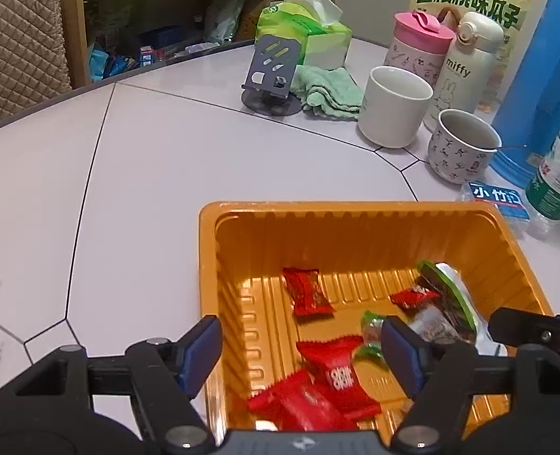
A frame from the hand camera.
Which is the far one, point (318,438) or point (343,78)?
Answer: point (343,78)
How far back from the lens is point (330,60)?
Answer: Its depth is about 59.8 centimetres.
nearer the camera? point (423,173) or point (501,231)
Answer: point (501,231)
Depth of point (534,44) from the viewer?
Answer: It's 40.3 centimetres away.
